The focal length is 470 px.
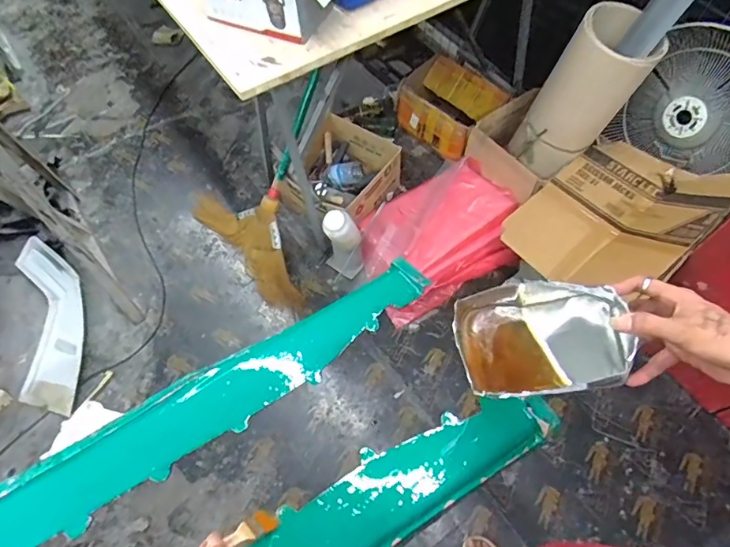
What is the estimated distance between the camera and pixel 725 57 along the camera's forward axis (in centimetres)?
126.6

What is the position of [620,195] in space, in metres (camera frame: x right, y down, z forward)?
(0.829, -0.252, 1.511)

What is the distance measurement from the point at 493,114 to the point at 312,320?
132.4cm

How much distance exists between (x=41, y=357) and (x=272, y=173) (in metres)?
0.990

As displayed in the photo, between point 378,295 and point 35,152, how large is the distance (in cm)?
189.4

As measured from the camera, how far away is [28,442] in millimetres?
1395

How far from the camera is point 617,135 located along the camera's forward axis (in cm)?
157.9

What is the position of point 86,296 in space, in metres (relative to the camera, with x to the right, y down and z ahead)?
(-0.966, 0.081, 1.618)

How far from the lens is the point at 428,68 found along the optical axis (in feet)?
6.343

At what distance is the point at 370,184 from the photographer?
169.5 centimetres

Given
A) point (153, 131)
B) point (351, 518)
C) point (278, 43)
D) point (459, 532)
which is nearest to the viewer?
point (351, 518)

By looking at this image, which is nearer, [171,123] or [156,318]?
[156,318]

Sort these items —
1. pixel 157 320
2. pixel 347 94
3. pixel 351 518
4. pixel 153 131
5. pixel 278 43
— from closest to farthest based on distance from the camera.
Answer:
pixel 351 518 → pixel 278 43 → pixel 157 320 → pixel 153 131 → pixel 347 94

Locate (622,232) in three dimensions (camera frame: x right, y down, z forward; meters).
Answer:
(0.800, -0.126, 1.449)

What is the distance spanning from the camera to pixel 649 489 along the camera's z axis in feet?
4.463

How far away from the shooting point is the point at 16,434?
141.8 centimetres

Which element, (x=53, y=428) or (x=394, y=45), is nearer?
(x=53, y=428)

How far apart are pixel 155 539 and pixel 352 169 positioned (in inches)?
52.08

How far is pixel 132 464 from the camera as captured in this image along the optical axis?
0.659 metres

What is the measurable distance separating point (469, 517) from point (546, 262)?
2.630 ft

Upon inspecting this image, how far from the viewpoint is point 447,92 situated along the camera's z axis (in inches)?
76.82

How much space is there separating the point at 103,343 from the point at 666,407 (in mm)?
1832

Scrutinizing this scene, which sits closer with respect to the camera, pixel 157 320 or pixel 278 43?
pixel 278 43
